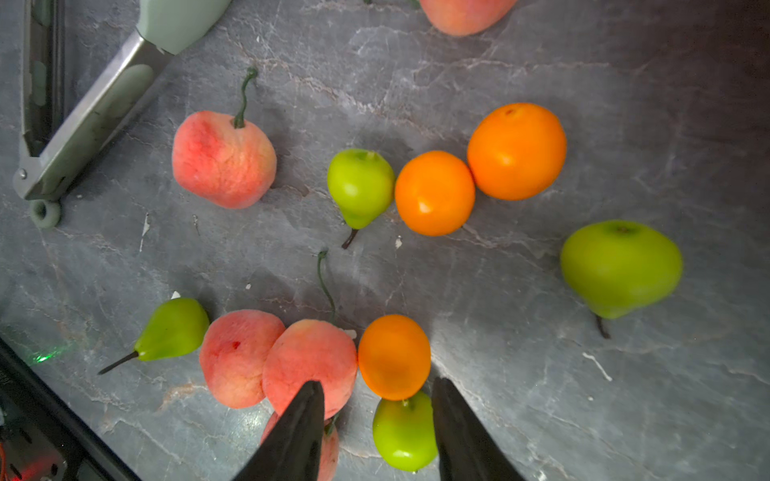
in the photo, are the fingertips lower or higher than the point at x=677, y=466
In the photo, the fingertips appear higher than the point at x=677, y=466.

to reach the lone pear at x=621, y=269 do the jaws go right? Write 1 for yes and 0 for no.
1

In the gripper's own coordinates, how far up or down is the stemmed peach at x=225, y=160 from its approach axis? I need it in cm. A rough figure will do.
You'd move 6cm up.

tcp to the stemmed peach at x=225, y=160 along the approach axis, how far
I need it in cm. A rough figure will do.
Something like 5cm.

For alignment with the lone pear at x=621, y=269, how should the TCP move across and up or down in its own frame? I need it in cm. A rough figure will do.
Move 8cm to the right and 4cm up.

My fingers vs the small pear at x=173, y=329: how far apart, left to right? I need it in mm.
108mm to the left, roughly.

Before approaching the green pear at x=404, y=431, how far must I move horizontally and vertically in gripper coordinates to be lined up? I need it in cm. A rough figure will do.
Shift 1cm to the right and 3cm down.

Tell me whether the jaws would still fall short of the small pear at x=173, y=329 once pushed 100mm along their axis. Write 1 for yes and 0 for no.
0

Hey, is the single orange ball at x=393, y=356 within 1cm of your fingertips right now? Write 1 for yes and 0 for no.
0

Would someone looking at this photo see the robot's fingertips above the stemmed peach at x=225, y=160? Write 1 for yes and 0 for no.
0.

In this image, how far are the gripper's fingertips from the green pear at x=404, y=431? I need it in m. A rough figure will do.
0.04m away.

